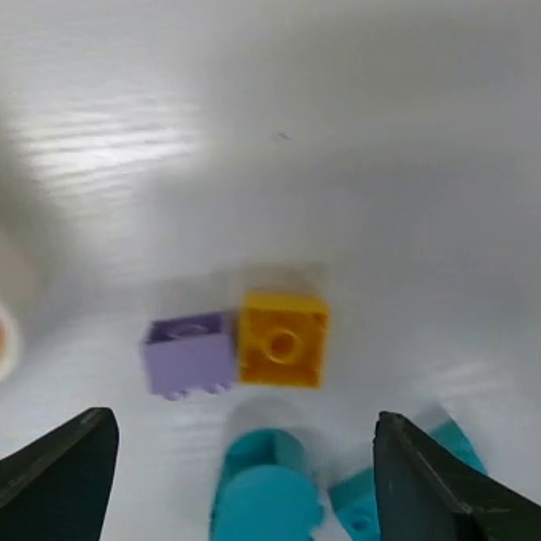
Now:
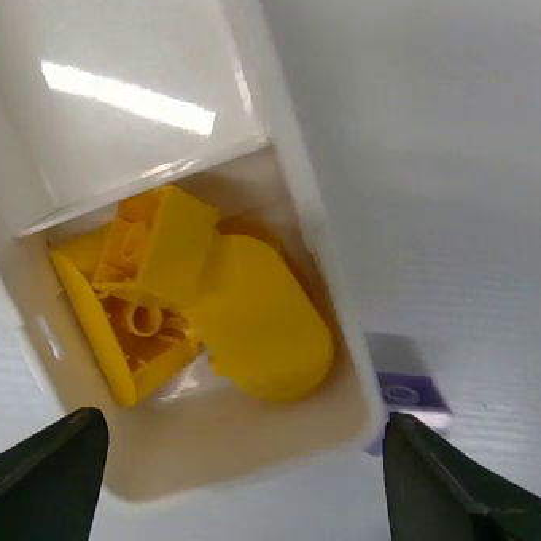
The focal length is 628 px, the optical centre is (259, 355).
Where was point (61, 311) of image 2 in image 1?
out of view
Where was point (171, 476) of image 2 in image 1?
out of view
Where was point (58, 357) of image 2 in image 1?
out of view
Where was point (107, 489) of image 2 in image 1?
out of view
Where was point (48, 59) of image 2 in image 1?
out of view
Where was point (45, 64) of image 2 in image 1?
out of view
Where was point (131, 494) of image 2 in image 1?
out of view
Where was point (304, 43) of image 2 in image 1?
out of view
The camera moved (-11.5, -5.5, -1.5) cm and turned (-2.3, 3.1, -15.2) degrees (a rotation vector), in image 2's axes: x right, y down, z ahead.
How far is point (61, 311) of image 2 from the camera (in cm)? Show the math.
Same point in image 1: out of view, so can't triangulate
Depth: about 20.7 cm
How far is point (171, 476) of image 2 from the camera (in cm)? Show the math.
Same point in image 1: out of view, so can't triangulate
Depth: about 21.5 cm
